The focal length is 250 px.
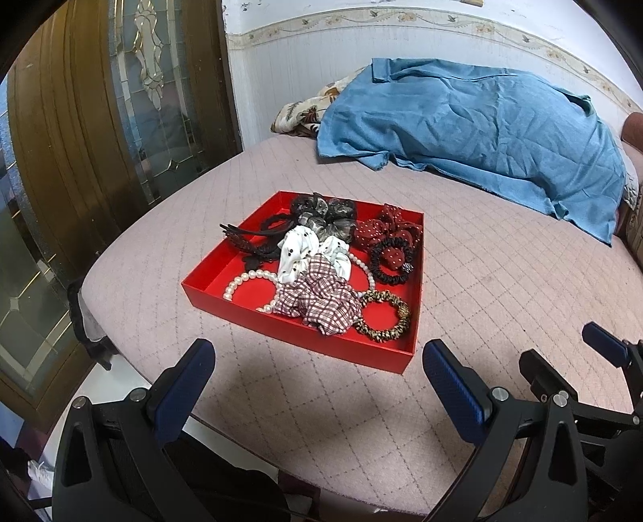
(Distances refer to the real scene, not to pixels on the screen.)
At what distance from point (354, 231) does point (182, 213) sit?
1.226ft

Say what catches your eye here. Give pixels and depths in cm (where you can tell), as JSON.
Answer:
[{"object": "pearl bracelet", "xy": [242, 279]}, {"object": "white dotted scrunchie", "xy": [299, 251], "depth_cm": 25.8}, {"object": "rumpled blue blanket", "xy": [474, 129], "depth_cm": 45.6}, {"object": "leopard-print hair tie", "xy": [384, 317]}, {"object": "black coil tie", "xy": [392, 257]}, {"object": "shallow red tray", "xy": [209, 268], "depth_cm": 27.6}]

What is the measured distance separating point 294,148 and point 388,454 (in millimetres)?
763

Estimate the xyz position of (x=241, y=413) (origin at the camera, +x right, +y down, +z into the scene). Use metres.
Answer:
(-0.068, 0.127, 0.182)

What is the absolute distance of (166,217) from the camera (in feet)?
1.503

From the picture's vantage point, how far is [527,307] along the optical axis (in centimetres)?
23.5

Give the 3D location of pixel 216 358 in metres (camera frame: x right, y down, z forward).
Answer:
(-0.102, 0.089, 0.218)

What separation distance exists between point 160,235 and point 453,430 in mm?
526

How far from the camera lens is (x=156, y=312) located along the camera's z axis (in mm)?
263

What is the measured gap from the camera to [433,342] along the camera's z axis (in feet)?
0.316

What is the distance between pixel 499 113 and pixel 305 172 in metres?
0.543

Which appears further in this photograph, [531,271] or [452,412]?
[531,271]

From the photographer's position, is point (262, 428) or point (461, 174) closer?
point (262, 428)

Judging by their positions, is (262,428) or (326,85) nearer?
(262,428)

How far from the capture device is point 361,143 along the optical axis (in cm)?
60.5

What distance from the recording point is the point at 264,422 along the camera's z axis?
17.6cm

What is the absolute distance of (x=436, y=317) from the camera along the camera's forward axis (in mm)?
240

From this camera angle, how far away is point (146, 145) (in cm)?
69.1
